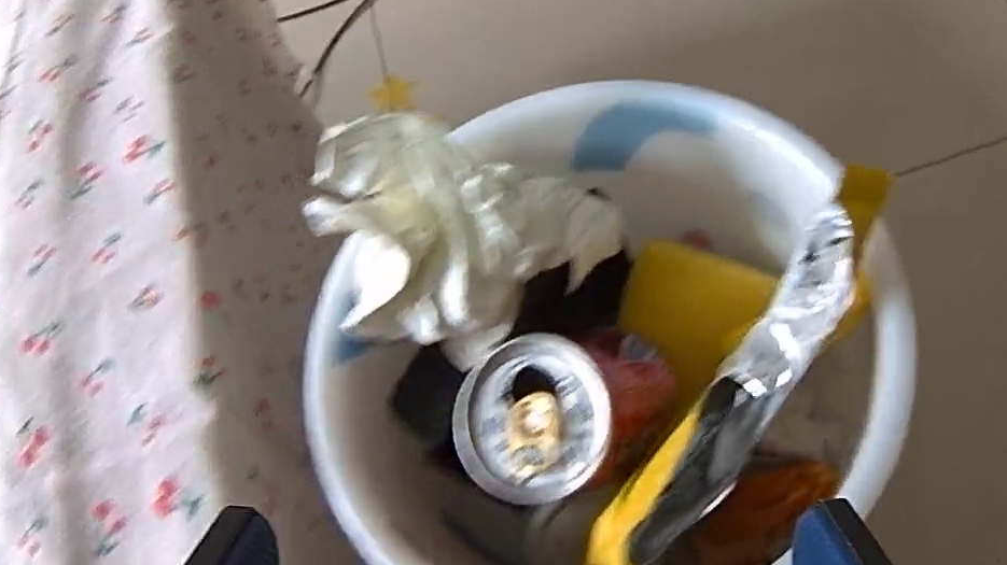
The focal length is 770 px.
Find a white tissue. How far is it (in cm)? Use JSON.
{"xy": [450, 234], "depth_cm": 23.3}
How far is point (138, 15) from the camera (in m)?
0.33
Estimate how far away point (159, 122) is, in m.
0.29
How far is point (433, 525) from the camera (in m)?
0.23
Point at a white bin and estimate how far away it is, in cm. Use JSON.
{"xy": [684, 156], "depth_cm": 27.6}
